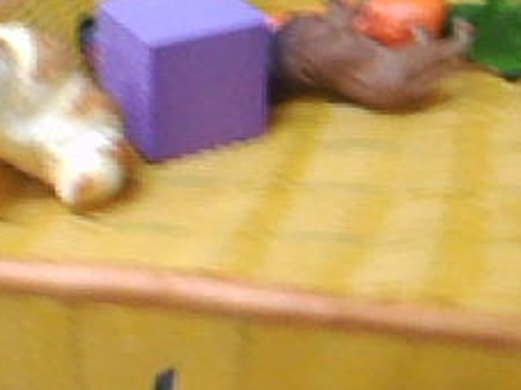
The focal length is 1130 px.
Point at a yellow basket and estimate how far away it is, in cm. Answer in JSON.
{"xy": [455, 260], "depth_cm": 40.6}
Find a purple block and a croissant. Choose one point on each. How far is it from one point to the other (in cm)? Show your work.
Purple block: pixel (184, 53), depth ≈ 48.1 cm
Croissant: pixel (1, 88), depth ≈ 45.2 cm
Gap in the image plane ≈ 7.7 cm
Depth gap = 48.1 - 45.2 = 2.9 cm
Total distance = √(gap in the image plane² + depth gap²) = √(7.7² + 2.9²) = 8.2 cm
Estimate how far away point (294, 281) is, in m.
0.401
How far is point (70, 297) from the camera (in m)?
0.286
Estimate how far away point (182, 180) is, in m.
0.489
